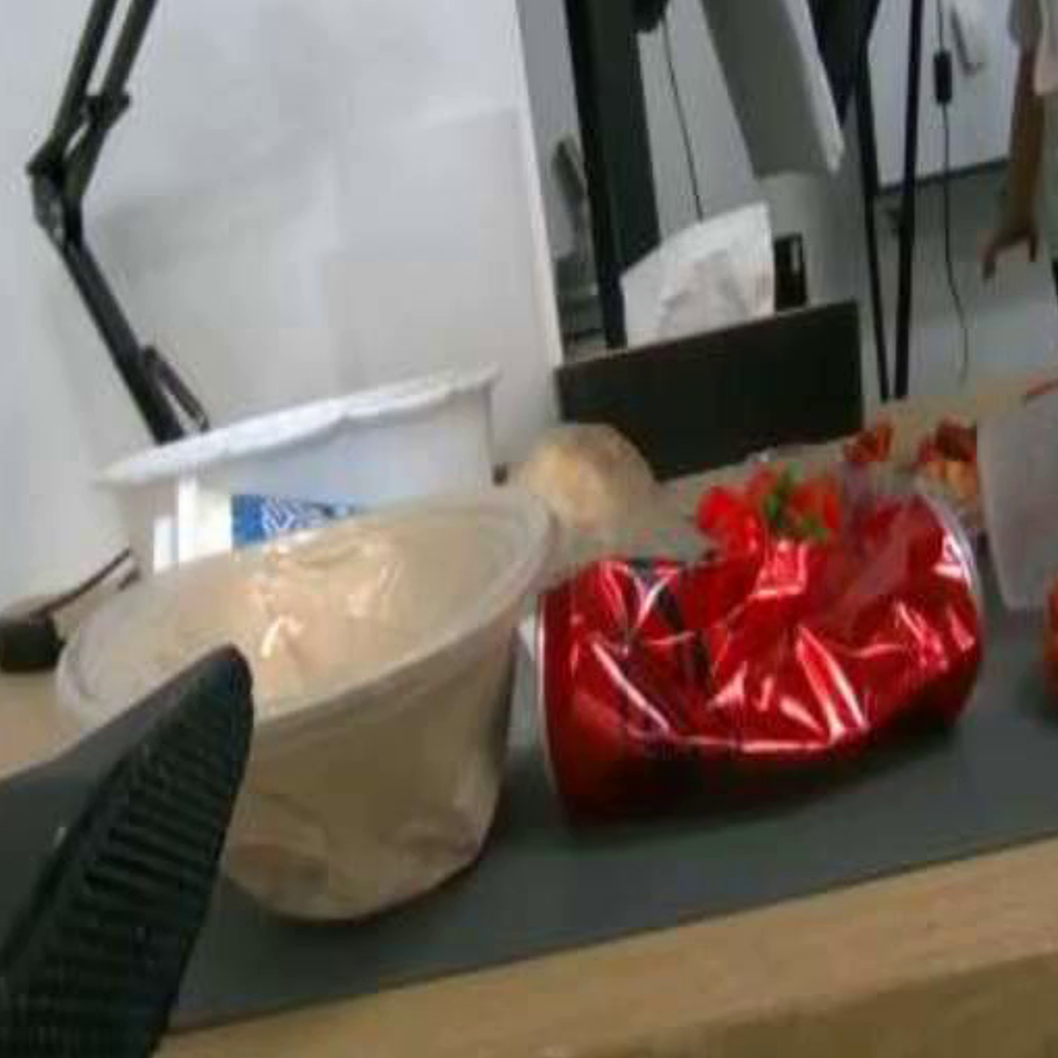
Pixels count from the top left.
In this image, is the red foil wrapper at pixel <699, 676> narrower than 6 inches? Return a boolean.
True

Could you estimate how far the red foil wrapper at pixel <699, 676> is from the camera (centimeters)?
Roughly 30.9 centimeters

